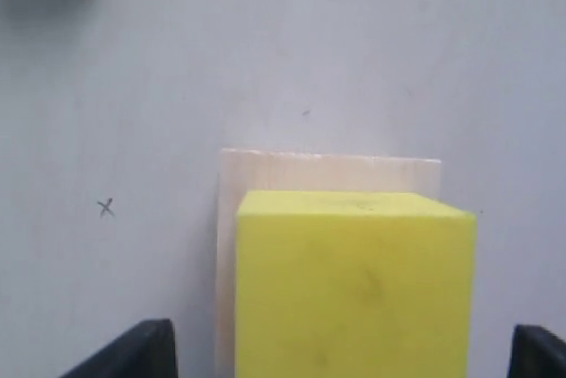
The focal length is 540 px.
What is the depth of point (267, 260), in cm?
13.1
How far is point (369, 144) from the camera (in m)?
0.273
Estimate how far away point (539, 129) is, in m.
0.284
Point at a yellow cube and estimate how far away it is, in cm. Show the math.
Position in the image: (354, 281)
Edges: (236, 316), (468, 320)
Span in the image = sqrt((468 - 236)**2 + (320 - 316)**2) = 232 px
True span ~ 5.9 cm
Distance = focal length * true span / span in the image = 540 * 5.9 / 232 = 13.7 cm
